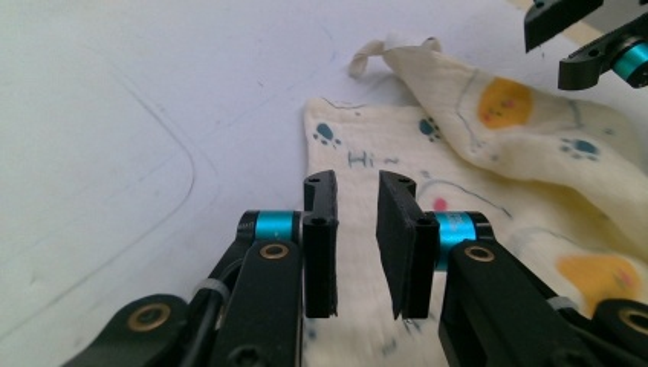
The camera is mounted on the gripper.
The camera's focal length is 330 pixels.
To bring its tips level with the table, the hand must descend 4.7 cm.
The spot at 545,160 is 3.5 cm above the table.
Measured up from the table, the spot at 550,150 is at 3.8 cm.
